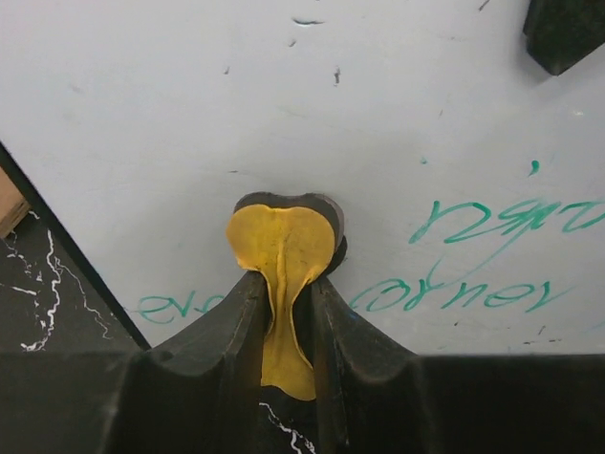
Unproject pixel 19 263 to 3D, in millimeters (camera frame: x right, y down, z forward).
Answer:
(-182, 23, 259)

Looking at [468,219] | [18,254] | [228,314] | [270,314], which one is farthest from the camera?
[18,254]

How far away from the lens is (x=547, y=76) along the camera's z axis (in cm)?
11.4

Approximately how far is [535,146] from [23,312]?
28.7cm

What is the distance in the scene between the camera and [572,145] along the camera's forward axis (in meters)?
0.128

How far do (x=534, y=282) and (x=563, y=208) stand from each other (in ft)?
0.130

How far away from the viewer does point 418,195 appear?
0.143 metres

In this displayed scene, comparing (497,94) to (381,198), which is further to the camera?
(381,198)

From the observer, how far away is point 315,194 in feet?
0.455

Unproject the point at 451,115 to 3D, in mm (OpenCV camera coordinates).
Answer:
(44, -33, 123)

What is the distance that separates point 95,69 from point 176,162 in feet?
0.118

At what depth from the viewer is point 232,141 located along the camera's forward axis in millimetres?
131

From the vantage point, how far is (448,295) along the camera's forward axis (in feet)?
0.586

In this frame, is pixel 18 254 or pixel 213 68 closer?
pixel 213 68

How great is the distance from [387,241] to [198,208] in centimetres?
7.2

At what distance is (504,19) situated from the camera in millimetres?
104

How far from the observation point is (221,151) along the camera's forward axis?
134 millimetres

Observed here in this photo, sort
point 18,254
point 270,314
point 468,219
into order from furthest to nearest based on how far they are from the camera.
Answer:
point 18,254
point 468,219
point 270,314

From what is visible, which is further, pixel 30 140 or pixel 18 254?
pixel 18 254

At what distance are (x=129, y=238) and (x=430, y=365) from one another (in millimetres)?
153

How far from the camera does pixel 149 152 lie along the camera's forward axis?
135 millimetres

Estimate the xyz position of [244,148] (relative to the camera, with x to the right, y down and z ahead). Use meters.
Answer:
(-0.019, -0.025, 0.133)

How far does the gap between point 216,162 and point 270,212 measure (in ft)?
0.094
